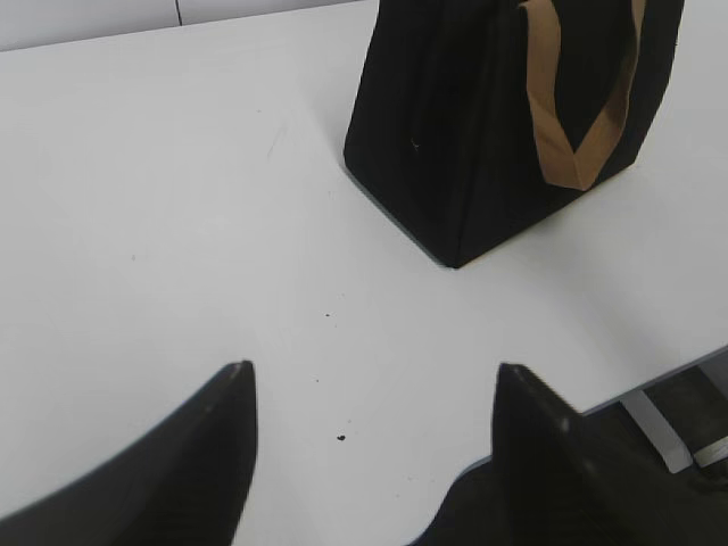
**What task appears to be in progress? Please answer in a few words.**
Possibly approaching an item on a table

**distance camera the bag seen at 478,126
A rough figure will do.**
approximately 0.37 m

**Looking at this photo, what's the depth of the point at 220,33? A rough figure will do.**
approximately 0.64 m

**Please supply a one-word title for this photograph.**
Bag

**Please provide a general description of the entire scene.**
A black bag with tan handles stands near the far edge of a white tabletop marked with a few small dark specks. Two dark gripper fingers extend into the view from the bottom, and the rest of the visible tabletop is largely empty. A dark area containing a grey, bar-shaped object is visible beyond the table's edge at the lower right.

